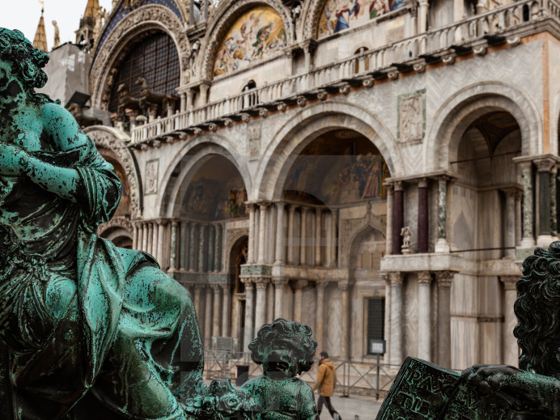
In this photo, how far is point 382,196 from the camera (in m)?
17.5

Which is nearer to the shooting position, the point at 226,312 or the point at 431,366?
the point at 431,366

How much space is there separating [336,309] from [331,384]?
29.0 feet

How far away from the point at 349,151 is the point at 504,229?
203 inches

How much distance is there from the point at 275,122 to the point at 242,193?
15.5ft

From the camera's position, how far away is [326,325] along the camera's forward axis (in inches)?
707

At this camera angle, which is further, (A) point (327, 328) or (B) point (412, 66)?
(A) point (327, 328)

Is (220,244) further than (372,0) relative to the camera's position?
Yes

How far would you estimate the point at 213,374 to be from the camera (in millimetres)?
15872

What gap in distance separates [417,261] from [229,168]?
30.8 ft

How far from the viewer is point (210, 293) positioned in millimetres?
21277

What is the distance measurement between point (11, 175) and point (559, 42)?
13.4m

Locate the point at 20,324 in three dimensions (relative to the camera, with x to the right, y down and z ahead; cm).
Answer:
(-67, 30, 153)

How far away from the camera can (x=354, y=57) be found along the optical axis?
15.5 metres

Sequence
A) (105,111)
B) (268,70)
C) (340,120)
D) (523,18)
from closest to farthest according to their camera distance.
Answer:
(523,18) → (340,120) → (268,70) → (105,111)

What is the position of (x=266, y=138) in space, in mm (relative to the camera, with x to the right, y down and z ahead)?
(-382, -2027, 17127)

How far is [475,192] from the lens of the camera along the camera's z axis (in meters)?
15.5

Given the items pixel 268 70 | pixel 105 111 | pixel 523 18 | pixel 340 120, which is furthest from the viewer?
pixel 105 111

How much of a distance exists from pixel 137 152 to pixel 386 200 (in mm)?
9392

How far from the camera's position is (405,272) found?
44.7 ft

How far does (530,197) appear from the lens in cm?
1222

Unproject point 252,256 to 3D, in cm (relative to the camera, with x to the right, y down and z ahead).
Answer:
(-82, 136, 1734)

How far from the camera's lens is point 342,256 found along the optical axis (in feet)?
59.7
